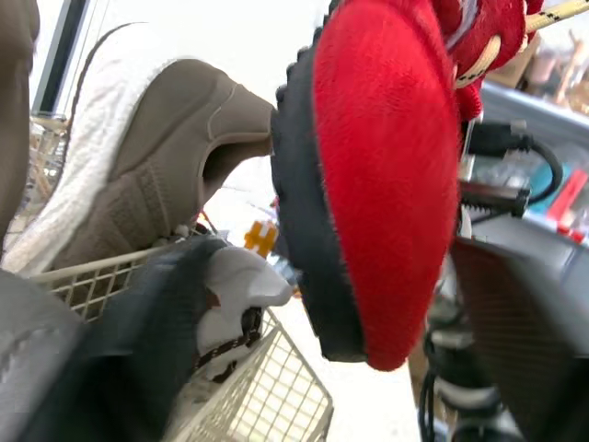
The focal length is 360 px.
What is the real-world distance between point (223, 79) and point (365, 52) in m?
0.162

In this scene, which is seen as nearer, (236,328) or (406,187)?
(406,187)

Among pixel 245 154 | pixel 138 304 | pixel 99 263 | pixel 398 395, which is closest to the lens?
pixel 138 304

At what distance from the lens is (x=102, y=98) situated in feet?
0.678

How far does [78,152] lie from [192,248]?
166 mm

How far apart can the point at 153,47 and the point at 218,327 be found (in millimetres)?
169

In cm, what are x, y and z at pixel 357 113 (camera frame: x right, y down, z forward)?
(1.2, -2.1, 7.1)

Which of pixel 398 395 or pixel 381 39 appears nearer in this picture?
pixel 381 39

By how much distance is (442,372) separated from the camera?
298 millimetres

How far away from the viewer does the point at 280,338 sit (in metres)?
0.281

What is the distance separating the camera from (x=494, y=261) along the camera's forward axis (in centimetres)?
7.7

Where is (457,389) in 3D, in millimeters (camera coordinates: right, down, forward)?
(132, 139, 291)

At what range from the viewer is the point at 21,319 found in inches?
2.74

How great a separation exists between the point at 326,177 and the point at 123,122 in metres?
0.175

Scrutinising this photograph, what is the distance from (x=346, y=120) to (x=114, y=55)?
19.3cm

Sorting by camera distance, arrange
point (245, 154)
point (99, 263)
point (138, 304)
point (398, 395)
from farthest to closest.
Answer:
point (398, 395)
point (245, 154)
point (99, 263)
point (138, 304)

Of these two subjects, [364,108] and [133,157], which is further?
[133,157]

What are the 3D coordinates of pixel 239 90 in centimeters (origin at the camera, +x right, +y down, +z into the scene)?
(-3.3, -7.6, 21.5)

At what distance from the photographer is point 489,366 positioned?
0.079 meters

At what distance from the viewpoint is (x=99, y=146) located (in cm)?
20.6

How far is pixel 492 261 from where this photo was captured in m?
0.077

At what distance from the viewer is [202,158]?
0.676 feet

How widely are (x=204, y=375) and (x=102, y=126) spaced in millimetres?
157
